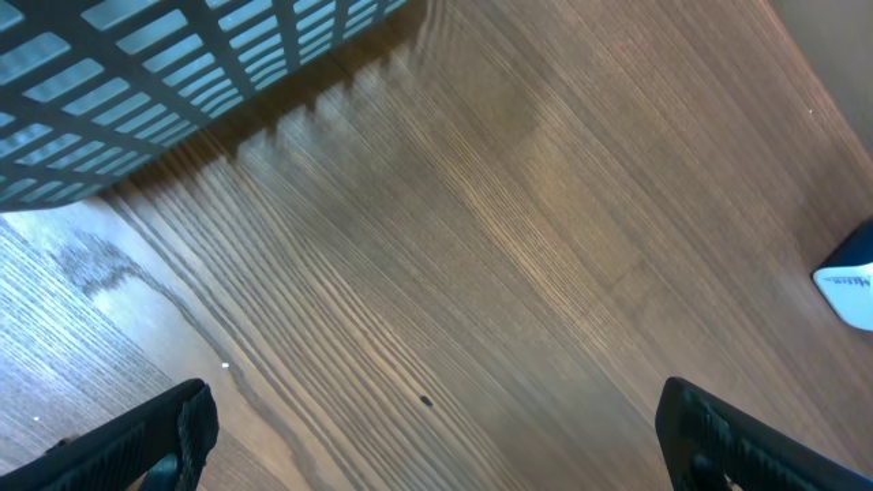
The lateral correction needed for the grid-walled basket located at <126, 70> is to the left.
The camera is separated from the grid-walled basket located at <126, 70> by 180 mm.
In end-effector coordinates, the vertical delta from the gripper's pointing axis to the grid-walled basket located at <126, 70> is 58 mm up.
